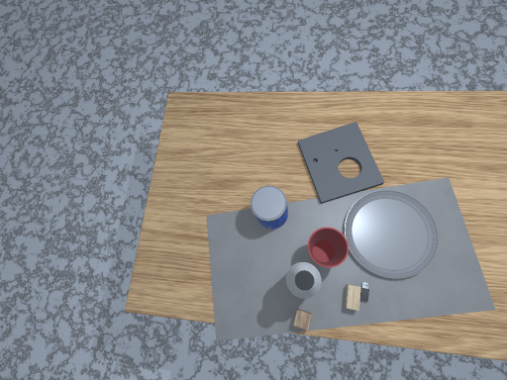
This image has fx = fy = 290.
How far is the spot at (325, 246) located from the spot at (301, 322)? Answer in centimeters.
16.5

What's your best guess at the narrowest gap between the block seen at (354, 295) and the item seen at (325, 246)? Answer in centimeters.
5.2

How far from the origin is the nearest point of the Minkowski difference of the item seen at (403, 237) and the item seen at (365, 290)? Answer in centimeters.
2.5

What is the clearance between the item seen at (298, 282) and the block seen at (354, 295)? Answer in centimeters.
6.2

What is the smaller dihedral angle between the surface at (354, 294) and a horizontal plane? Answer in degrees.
0

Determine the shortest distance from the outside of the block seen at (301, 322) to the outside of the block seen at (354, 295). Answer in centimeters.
6.8

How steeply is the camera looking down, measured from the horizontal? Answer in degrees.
71

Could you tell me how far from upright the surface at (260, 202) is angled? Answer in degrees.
90

